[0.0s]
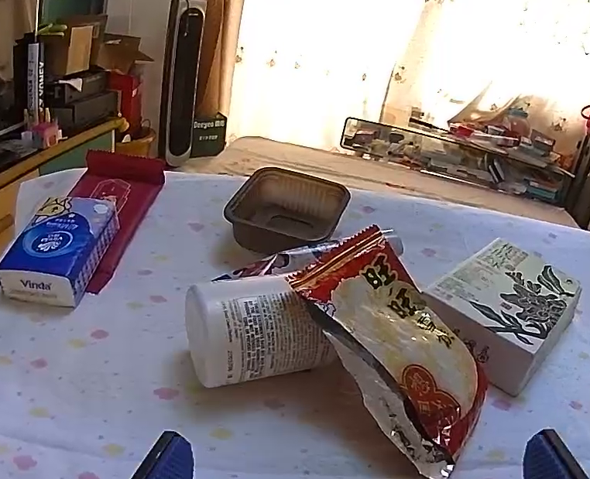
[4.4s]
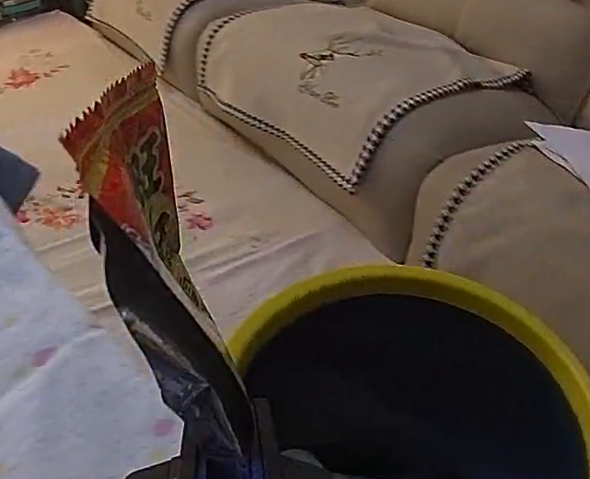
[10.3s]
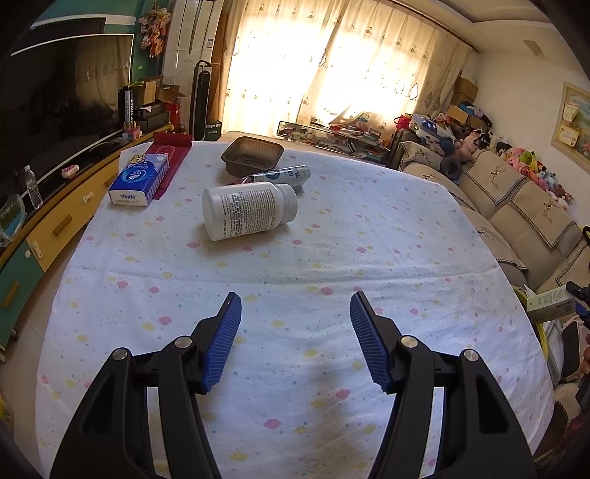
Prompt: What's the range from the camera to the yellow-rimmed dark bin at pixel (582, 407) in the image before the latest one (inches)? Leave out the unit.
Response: 11.8

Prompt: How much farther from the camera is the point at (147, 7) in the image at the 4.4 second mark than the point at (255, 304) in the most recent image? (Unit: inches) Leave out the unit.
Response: 54.0

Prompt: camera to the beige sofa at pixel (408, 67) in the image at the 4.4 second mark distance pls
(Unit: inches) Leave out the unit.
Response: 43.7

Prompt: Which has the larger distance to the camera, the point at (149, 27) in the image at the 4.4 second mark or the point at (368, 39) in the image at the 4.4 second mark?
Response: point at (149, 27) in the image at the 4.4 second mark

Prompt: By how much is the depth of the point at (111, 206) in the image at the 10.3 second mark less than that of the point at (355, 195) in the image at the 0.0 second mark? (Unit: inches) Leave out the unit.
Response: 7.0

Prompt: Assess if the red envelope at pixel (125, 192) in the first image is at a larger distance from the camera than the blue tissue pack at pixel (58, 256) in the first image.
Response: Yes.

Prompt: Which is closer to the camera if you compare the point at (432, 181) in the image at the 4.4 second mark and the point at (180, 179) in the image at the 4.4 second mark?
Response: point at (432, 181) in the image at the 4.4 second mark

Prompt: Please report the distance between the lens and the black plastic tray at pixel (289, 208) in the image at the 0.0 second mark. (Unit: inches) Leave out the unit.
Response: 13.6

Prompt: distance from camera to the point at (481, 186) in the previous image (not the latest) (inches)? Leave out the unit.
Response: 34.6

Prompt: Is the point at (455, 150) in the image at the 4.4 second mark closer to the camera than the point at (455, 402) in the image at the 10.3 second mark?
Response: No.

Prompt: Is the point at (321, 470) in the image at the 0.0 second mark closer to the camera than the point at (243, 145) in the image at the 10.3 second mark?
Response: Yes.

